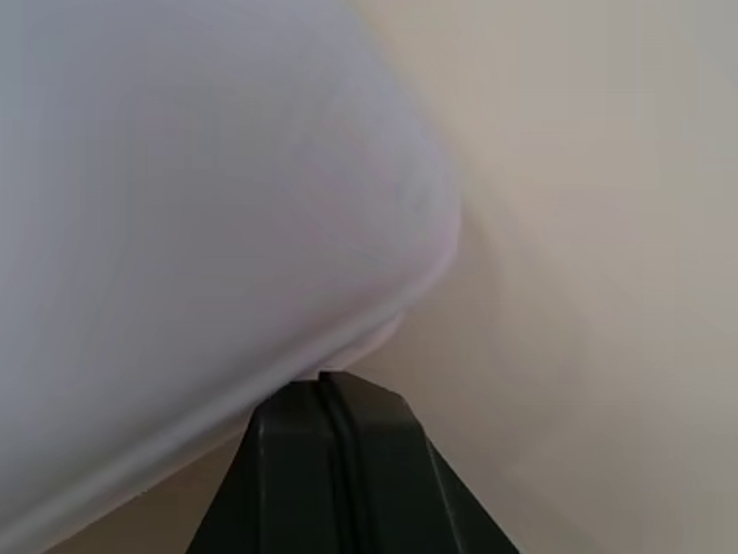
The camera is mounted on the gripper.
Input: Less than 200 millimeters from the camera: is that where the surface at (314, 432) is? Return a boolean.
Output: true
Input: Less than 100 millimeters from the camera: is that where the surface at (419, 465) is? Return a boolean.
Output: true
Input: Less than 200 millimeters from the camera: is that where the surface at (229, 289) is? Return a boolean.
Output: true
